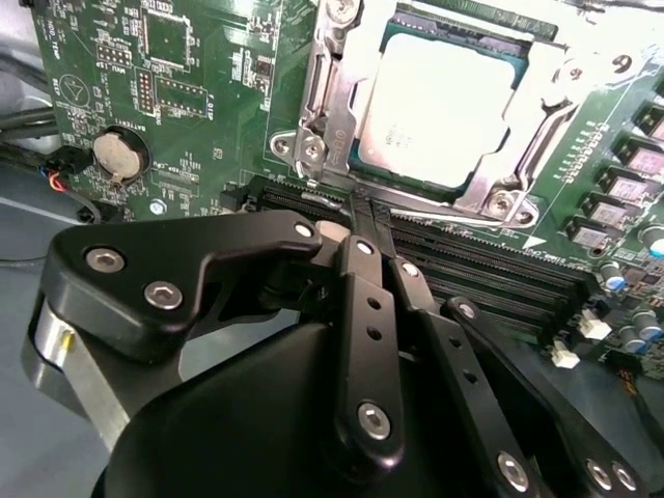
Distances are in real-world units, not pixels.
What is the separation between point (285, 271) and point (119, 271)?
0.044 m

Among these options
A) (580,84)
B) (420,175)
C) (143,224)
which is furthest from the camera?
(420,175)

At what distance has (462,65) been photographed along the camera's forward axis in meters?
0.118

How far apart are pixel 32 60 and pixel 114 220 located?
74 mm

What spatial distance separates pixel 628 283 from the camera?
0.523ft

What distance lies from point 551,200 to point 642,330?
0.232 ft

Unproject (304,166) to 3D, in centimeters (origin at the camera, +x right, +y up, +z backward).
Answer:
(-1.0, 3.0, -15.4)

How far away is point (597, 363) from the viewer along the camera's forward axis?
0.190 metres

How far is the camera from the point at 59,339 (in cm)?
7.1

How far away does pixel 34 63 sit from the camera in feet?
0.569

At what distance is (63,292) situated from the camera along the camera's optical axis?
0.220 feet

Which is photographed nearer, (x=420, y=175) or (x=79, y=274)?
(x=79, y=274)

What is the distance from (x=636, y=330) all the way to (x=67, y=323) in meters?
0.197

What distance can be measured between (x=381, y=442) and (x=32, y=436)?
11.9 centimetres

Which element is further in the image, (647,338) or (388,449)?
(647,338)

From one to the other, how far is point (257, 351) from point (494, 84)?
10.1cm

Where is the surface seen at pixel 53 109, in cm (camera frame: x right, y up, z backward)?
(-12.2, 6.1, -18.0)

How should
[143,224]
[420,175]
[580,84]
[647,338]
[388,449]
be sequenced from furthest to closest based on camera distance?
[647,338]
[420,175]
[580,84]
[143,224]
[388,449]

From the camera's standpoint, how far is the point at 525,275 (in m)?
0.165

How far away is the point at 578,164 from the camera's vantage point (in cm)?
13.7

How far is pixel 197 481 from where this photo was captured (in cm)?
5.2

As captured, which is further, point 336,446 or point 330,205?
point 330,205

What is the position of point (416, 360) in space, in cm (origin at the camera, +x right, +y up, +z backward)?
(2.0, -2.6, -9.3)
